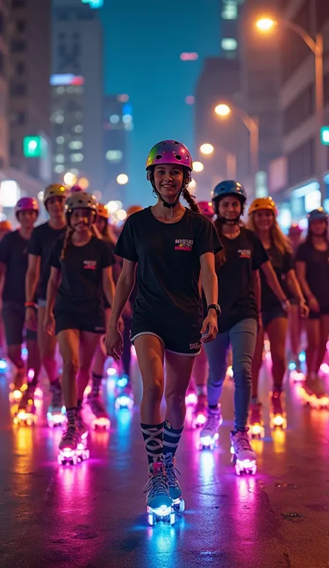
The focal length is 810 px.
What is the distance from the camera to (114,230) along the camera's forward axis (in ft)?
47.8

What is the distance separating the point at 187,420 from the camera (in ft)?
31.0

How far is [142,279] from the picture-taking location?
18.0ft

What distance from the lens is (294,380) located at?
13102mm

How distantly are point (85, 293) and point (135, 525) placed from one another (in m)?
3.03

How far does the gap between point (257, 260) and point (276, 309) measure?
56.6 inches

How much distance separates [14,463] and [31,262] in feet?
8.72

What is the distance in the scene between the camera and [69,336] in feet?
24.5

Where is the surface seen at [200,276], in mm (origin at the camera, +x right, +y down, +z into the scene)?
(248, -55, 5621)

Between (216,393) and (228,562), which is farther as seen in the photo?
(216,393)

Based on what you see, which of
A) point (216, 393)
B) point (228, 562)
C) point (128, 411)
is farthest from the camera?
point (128, 411)

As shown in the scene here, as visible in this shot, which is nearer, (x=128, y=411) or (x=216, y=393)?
(x=216, y=393)

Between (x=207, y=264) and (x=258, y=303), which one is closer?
(x=207, y=264)

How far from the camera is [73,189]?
38.6 ft

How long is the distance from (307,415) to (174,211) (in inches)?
193

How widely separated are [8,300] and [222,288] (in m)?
3.98

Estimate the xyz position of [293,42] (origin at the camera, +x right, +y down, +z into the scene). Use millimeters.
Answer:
(10724, -20148, 67438)

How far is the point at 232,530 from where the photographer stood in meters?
4.94

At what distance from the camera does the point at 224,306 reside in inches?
281

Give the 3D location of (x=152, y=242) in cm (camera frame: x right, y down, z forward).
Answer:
(-8, -28, 543)

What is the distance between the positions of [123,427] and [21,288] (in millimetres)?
2389

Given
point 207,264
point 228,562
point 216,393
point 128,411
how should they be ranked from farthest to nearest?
point 128,411 → point 216,393 → point 207,264 → point 228,562

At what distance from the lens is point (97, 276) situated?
787cm
